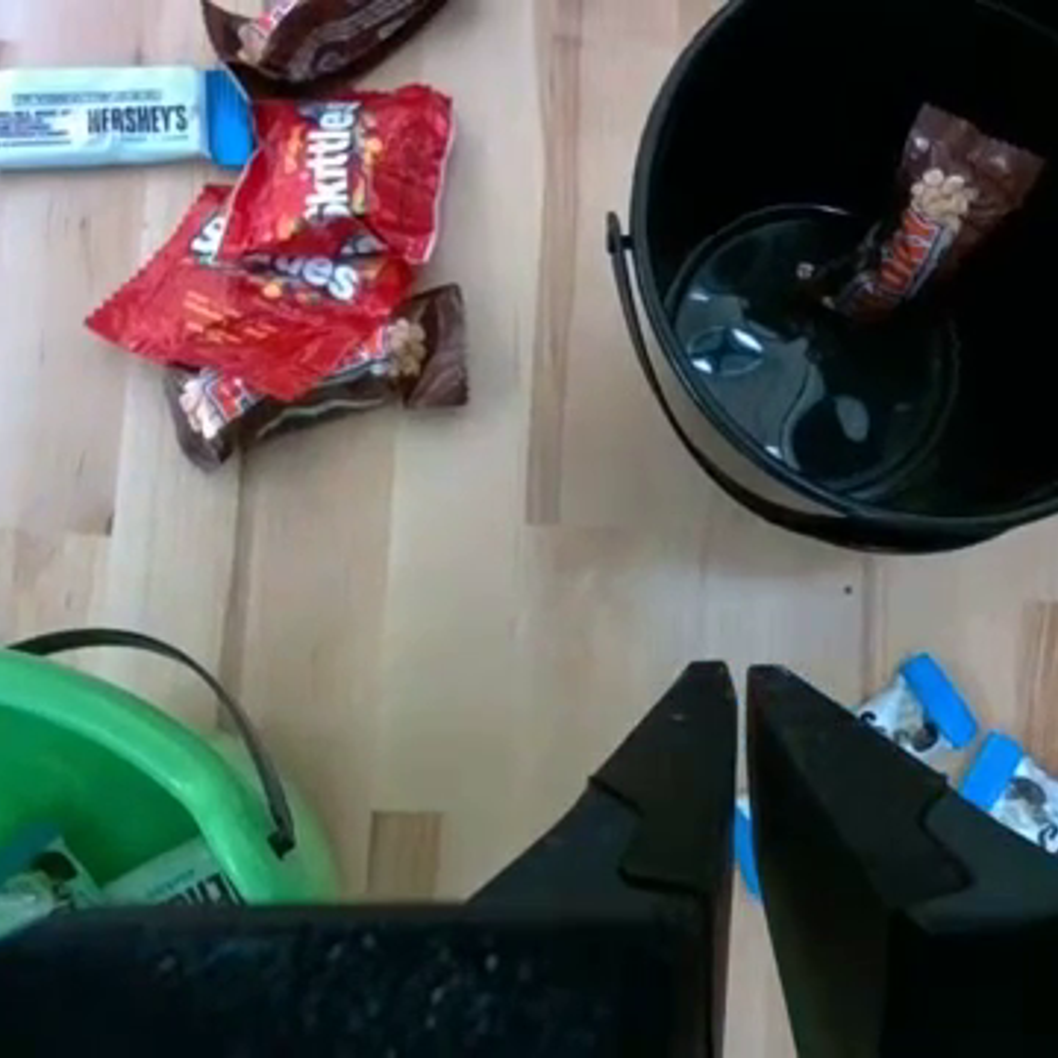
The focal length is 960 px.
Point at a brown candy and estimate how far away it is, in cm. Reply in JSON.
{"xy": [415, 371], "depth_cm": 30.5}
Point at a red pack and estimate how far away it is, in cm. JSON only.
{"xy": [342, 177], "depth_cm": 29.7}
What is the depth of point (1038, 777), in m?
0.325
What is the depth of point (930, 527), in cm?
21.7
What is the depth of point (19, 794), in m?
0.277
